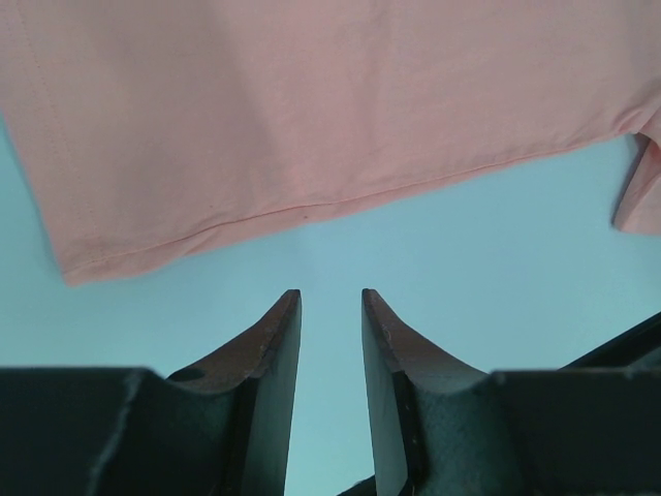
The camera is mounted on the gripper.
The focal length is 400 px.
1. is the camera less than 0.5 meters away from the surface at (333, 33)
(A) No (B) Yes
(B) Yes
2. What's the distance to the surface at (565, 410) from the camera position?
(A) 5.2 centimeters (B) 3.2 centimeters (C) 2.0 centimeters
(B) 3.2 centimeters
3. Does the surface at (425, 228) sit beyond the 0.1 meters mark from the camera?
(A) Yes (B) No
(A) Yes
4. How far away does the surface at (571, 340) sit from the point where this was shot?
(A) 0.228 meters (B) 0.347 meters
(B) 0.347 meters
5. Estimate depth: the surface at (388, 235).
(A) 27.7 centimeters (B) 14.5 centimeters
(A) 27.7 centimeters
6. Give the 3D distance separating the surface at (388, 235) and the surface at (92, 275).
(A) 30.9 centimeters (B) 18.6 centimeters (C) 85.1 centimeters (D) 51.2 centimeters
(B) 18.6 centimeters
